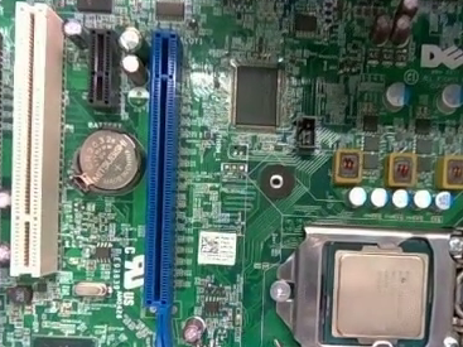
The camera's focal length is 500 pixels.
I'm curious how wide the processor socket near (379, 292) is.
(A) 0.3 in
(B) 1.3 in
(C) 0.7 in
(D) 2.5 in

B

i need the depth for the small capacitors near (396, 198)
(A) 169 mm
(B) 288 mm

A

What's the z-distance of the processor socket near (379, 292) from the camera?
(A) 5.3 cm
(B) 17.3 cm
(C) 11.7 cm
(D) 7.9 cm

B

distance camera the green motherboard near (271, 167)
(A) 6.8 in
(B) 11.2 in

A

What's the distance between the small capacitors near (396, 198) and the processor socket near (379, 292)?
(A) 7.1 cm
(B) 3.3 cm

B

